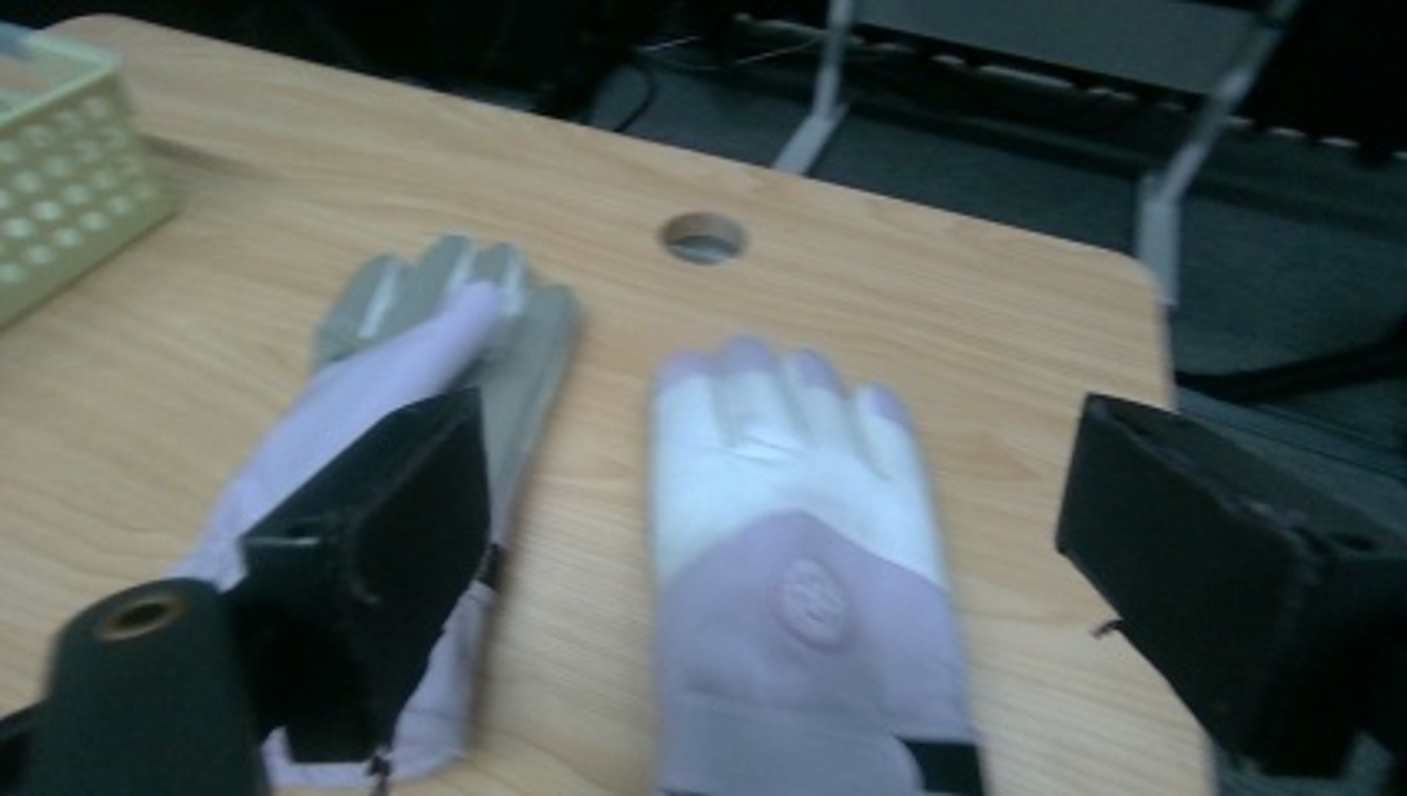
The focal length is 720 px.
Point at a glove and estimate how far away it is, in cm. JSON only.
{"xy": [808, 648], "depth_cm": 21.4}
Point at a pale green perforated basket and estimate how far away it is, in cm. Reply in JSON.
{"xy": [84, 194], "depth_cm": 35.0}
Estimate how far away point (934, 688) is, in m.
0.218
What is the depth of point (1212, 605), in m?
0.069
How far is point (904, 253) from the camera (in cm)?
40.9
